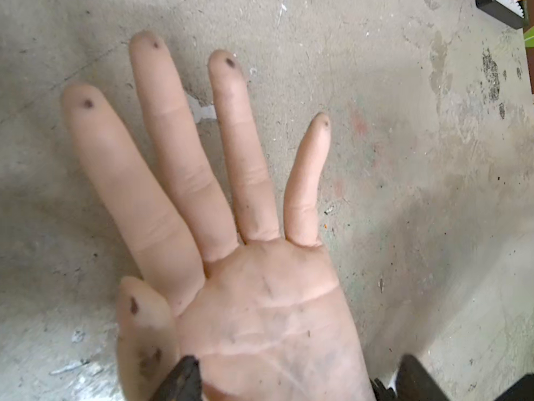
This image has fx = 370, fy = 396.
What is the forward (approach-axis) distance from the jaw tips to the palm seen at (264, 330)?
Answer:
Roughly 2.8 centimeters ahead of the tips.
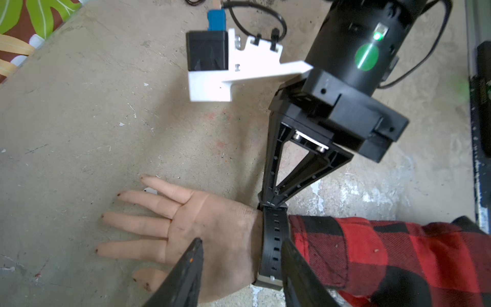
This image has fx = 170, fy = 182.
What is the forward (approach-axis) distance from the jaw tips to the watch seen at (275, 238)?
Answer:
Roughly 3.3 centimeters ahead of the tips.
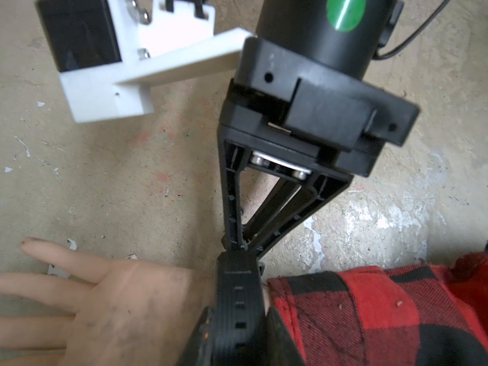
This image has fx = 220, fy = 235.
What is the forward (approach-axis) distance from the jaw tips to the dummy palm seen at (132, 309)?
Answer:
Roughly 2.6 centimeters ahead of the tips.
